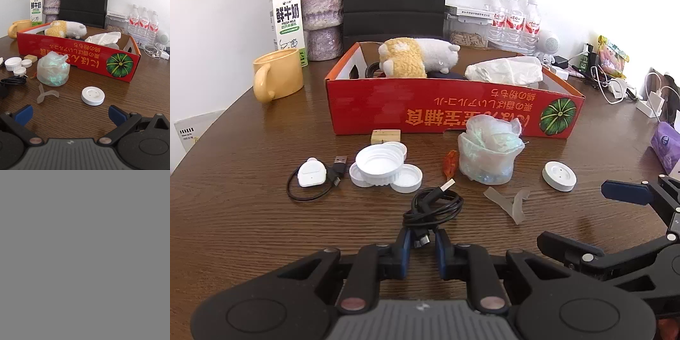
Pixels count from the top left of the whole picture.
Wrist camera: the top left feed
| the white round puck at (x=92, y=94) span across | 40 millimetres. |
